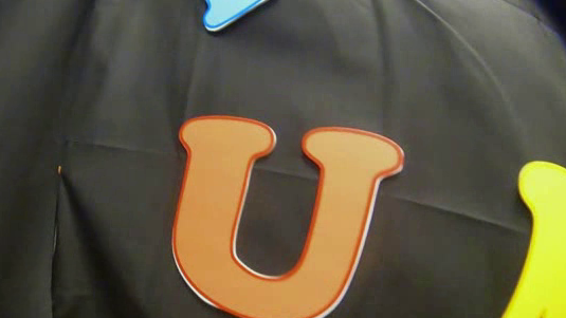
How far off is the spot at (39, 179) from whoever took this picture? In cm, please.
53.9 centimetres.
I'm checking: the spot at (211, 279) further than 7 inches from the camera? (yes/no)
Yes.
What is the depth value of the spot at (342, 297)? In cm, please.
36.3 centimetres.
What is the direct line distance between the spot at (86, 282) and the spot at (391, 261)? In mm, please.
558 millimetres.
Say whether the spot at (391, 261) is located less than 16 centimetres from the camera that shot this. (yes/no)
No.
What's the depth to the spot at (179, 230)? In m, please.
0.466 metres.
